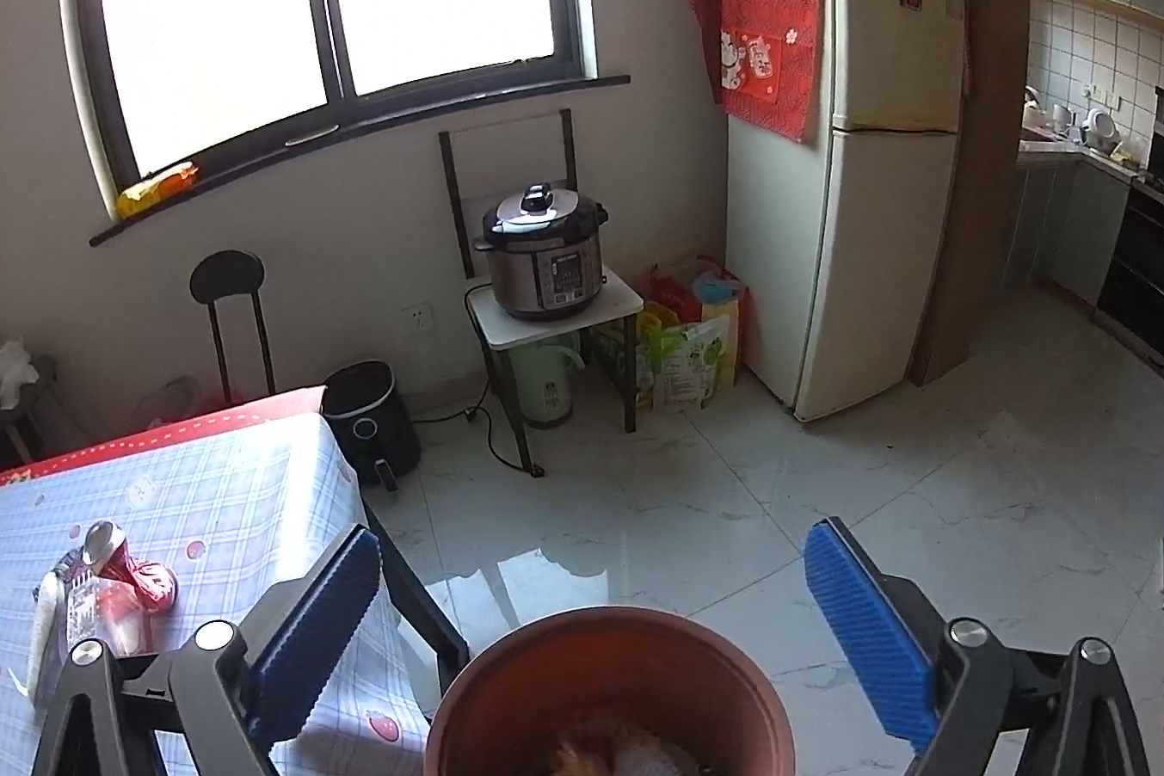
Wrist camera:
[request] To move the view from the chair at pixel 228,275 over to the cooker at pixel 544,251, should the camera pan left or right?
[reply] Right.
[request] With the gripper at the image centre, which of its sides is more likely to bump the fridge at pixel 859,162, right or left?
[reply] Right.
